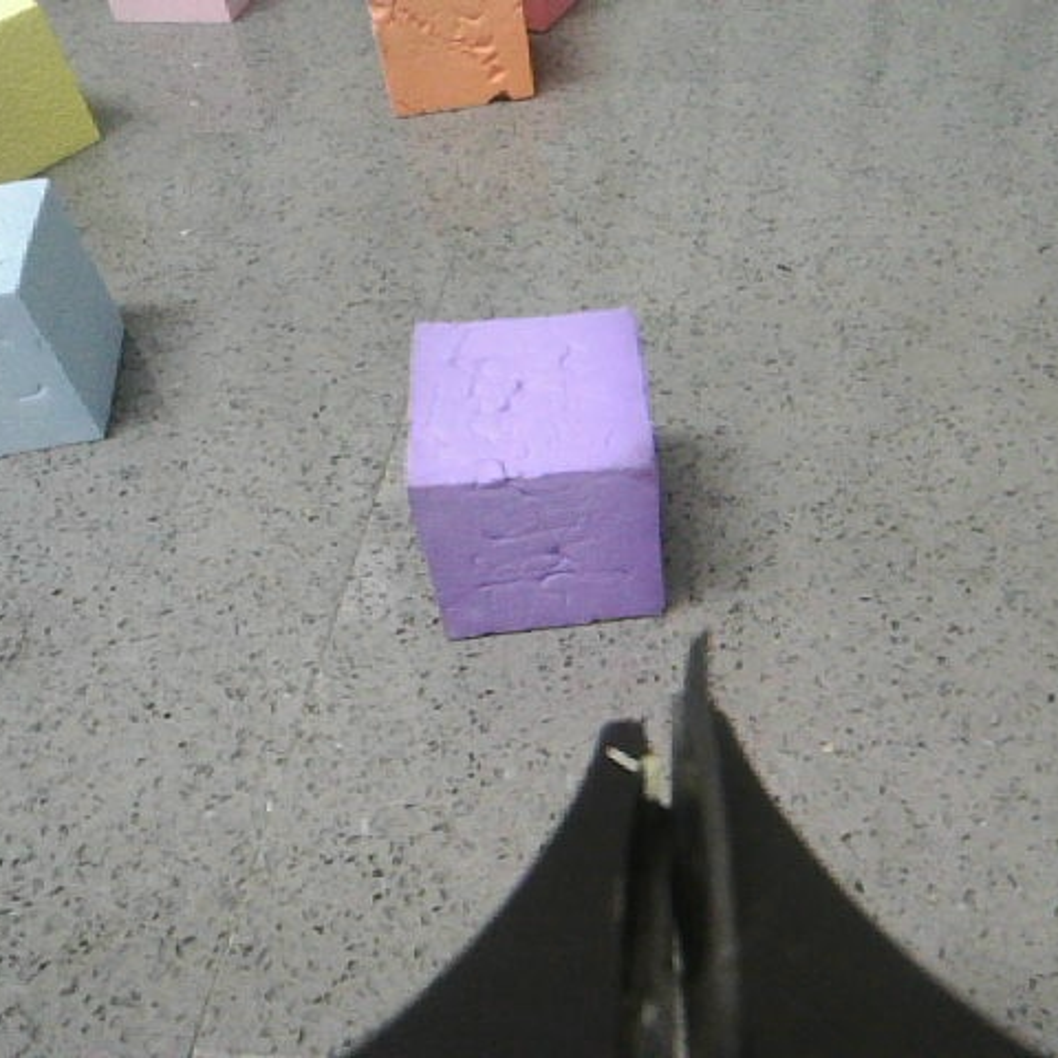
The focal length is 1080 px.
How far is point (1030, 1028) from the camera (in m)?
0.22
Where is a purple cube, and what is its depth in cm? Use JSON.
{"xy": [534, 474], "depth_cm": 24.9}
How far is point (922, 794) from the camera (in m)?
0.25
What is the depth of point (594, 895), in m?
0.08
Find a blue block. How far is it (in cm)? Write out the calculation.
Pixel: (34, 320)
Endpoints: (36, 179), (36, 448)
Size in pixels = 448 - 179 = 269 px
Real size ~ 8.3 cm
Depth = focal length * real size / size in pixels = 1080 * 8.3 / 269 = 33.3 cm
